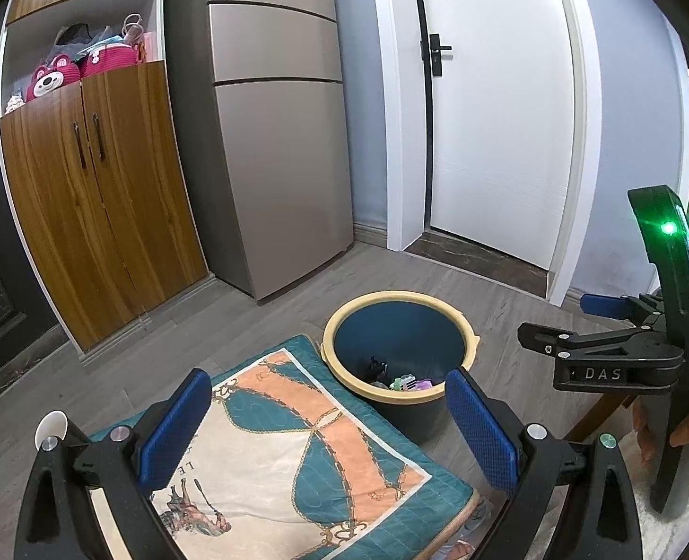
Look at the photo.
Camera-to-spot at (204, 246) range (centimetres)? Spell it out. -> one hundred eight centimetres
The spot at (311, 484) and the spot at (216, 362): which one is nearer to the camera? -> the spot at (311, 484)
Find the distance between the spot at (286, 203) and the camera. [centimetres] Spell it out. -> ninety-six centimetres
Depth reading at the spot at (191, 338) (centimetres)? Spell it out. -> eighty-eight centimetres
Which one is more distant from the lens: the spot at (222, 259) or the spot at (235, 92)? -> the spot at (222, 259)
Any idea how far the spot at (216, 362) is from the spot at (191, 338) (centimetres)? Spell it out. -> seventeen centimetres
